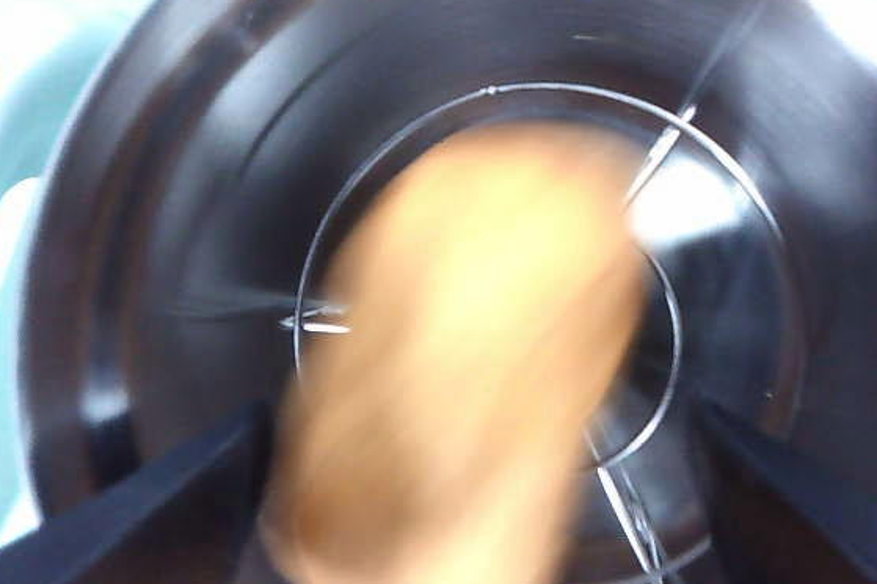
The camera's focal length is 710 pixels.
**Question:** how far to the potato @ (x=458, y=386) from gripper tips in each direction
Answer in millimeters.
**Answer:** 4mm left, 14mm up and 10mm back

